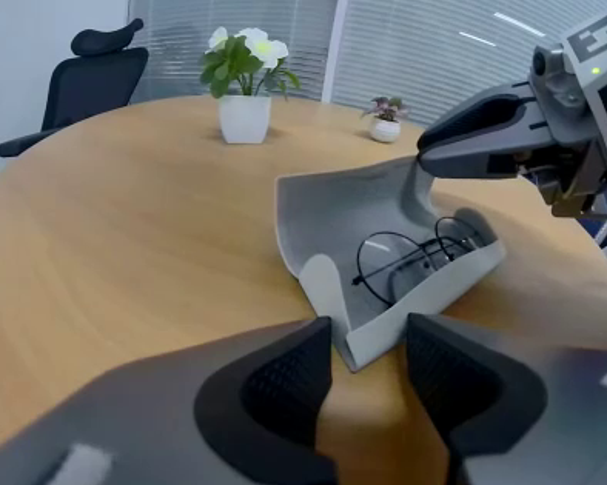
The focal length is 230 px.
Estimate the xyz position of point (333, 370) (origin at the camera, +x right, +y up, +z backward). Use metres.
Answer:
(0.012, -0.065, -0.113)

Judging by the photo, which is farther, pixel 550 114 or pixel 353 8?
pixel 353 8

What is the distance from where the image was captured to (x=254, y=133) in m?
0.310

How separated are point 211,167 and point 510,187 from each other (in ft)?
1.587

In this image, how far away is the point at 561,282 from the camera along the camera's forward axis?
5.29 inches

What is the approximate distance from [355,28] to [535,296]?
2.946 ft

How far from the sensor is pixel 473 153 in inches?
4.70

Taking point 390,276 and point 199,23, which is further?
point 199,23

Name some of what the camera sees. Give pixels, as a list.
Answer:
- thin-framed glasses [415,257]

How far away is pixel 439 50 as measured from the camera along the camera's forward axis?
1.718ft

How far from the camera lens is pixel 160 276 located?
0.145 metres

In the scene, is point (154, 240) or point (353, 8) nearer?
point (154, 240)

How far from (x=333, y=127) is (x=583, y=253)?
49.7 cm

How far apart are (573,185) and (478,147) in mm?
73

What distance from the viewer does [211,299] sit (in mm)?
136

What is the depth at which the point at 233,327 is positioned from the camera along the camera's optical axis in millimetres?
124

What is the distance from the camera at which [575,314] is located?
0.107m

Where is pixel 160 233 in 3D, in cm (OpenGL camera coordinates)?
(-10.8, 0.4, -17.4)
